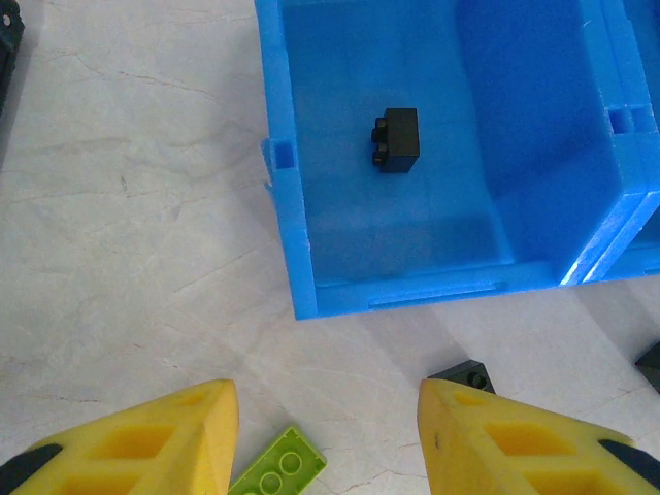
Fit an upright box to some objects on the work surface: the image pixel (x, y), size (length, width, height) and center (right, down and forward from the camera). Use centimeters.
1. black plastic part: [395, 135]; [3.4, 2.6, 3.5]; [4.0, -6.6, 26.5] cm

